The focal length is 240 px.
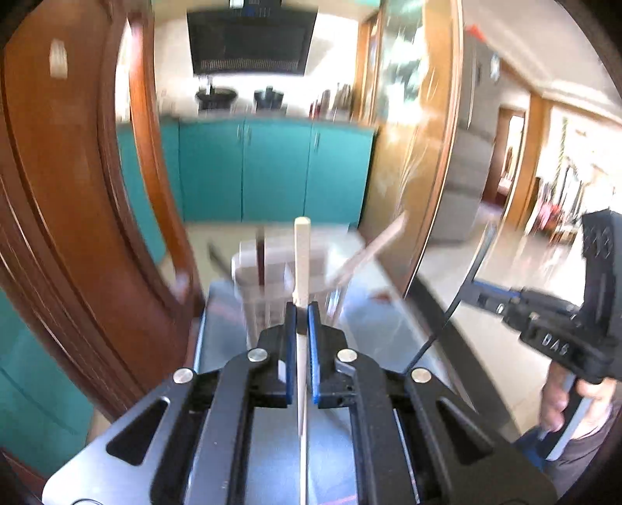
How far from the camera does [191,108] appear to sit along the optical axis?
1523mm

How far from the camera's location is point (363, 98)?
61.89 inches

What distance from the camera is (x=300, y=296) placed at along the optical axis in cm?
11.8

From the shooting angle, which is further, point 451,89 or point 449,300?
point 449,300

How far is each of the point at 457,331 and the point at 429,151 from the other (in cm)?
90.7

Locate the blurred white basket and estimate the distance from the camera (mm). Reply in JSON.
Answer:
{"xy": [271, 268], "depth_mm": 330}

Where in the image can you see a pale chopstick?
(301,256)

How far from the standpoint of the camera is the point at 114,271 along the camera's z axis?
16.8 cm

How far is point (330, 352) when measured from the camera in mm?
85

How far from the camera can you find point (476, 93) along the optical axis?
3.545ft

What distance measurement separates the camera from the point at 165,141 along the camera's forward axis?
106.3 cm

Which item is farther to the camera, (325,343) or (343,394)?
(325,343)

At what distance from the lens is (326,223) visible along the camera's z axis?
170.4 centimetres

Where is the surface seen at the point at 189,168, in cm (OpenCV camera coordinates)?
(-71.7, -53.7, 136.4)

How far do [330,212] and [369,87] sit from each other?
1039 millimetres

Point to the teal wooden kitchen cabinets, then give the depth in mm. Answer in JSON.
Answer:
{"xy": [271, 171], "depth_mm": 1456}

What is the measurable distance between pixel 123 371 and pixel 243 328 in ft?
0.841

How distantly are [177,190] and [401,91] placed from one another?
1499 mm

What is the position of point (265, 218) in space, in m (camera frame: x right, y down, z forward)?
(-0.239, -0.227, 1.628)

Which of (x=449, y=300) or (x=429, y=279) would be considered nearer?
(x=449, y=300)
